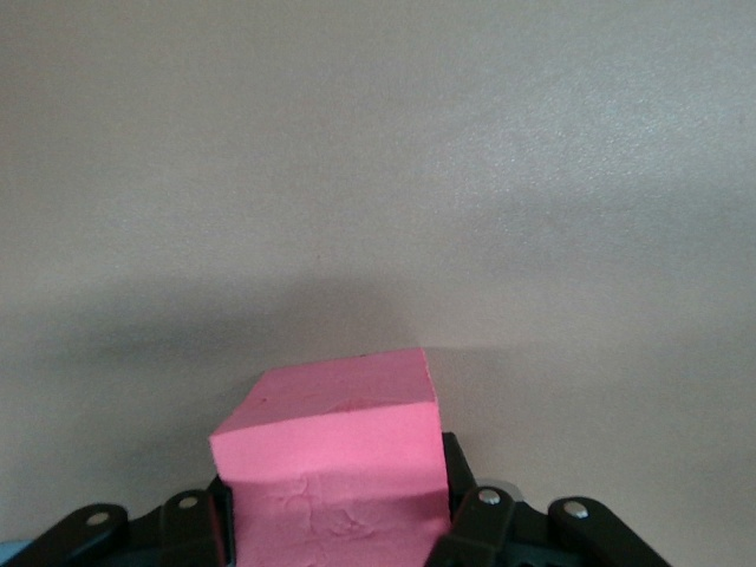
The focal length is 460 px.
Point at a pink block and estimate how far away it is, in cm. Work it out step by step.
Location: (328, 454)
Edges: (230, 485), (441, 453)
Size in pixels = sqrt((441 - 230)^2 + (485 - 453)^2) = 213 px
Actual size: about 5.7 cm
Depth = focal length * actual size / size in pixels = 460 * 5.7 / 213 = 12.3 cm
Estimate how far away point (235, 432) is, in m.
0.115
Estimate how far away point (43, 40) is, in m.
0.162
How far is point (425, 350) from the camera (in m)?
0.170
